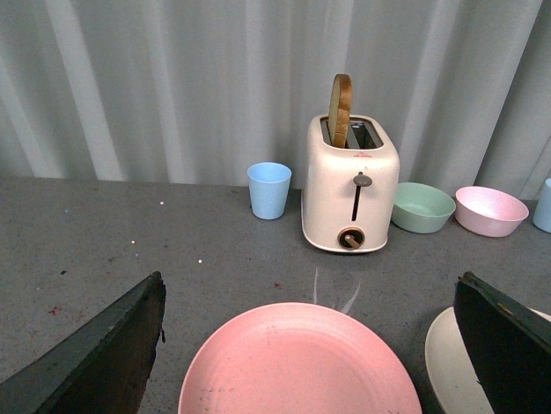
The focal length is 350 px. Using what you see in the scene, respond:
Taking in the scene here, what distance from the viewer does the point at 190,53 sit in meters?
0.622

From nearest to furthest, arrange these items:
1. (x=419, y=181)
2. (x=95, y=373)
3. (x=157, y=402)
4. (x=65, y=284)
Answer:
(x=95, y=373) → (x=157, y=402) → (x=65, y=284) → (x=419, y=181)

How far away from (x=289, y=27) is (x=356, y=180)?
318 mm

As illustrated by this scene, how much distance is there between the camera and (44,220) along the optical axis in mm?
616

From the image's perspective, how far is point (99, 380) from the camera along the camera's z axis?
0.068 m

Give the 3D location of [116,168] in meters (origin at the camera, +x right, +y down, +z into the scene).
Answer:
(-0.331, -0.080, 0.732)

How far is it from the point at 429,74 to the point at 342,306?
0.439m

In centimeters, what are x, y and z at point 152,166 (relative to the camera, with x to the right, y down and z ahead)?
(-26.4, -8.6, 75.5)

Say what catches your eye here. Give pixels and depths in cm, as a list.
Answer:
- pink plate [299, 369]: 38.5 cm

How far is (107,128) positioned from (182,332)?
452 millimetres

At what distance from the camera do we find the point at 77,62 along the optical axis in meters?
0.615

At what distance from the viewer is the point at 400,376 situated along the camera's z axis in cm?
35.6

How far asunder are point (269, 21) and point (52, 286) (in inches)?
20.71

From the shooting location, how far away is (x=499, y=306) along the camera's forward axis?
8.1 cm

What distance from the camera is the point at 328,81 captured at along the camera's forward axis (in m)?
0.635

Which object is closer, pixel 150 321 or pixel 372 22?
pixel 150 321

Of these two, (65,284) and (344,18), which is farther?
(344,18)

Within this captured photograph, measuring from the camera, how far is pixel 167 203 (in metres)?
0.682
